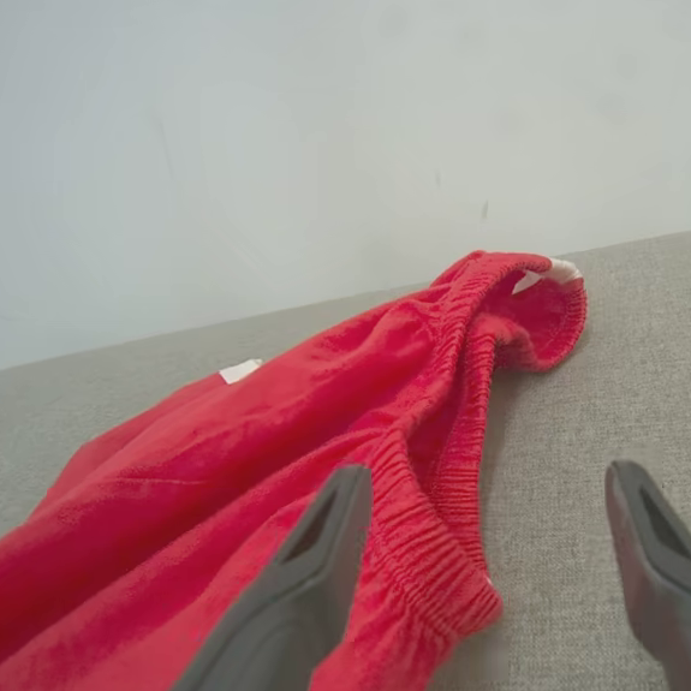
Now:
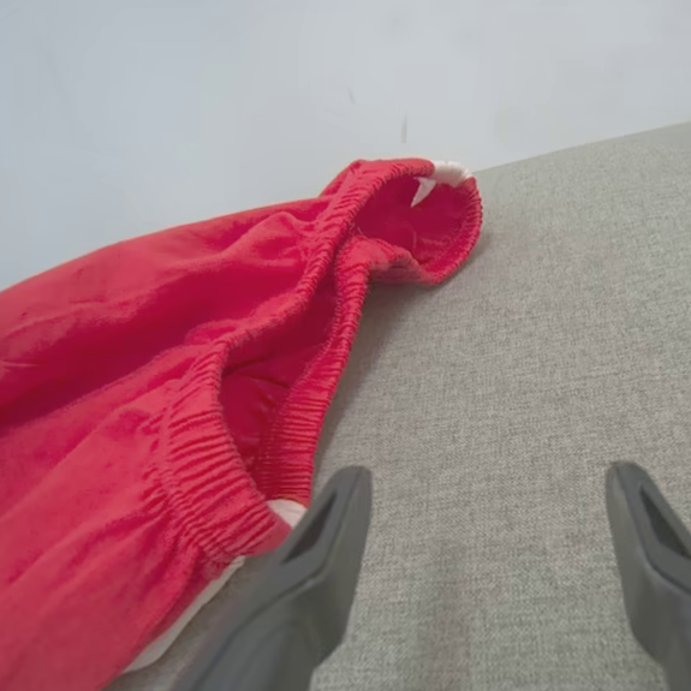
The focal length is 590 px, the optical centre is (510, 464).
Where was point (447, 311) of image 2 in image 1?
[554, 411]
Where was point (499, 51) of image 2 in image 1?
[584, 139]
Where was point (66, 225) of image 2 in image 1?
[160, 278]
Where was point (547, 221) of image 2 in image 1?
[646, 321]
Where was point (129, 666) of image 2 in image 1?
out of view
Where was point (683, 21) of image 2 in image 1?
out of view
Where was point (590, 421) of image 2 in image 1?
out of view
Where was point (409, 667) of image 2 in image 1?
out of view
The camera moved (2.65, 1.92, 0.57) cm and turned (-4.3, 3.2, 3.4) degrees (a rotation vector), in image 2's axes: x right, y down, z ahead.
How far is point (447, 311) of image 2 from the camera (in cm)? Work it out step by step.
In image 1: (554, 411)
Lens distortion: small
Without the rotation = (554, 411) rotated by (4.3, -3.2, -3.4) degrees = (517, 365)
Disparity in x = 517 - 447 = 70 px
Pixels from centre = 517 - 510 = 7 px
Depth = (focal length * move right - pixels from centre * move ahead) / disparity = (590 * 2.65 - 7 * 0.57) / 70 = (1563.5 - 3.99) / 70 = 1559.51 / 70 = 22.3 cm
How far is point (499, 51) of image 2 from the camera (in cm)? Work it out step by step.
In image 1: (584, 139)
Lens distortion: small
Without the rotation = (584, 139) rotated by (4.3, -3.2, -3.4) degrees = (532, 77)
Disparity in x = 532 - 499 = 33 px
Pixels from centre = 532 - 510 = 22 px
Depth = (focal length * move right - pixels from centre * move ahead) / disparity = (590 * 2.65 - 22 * 0.57) / 33 = (1563.5 - 12.54) / 33 = 1550.96 / 33 = 47.0 cm
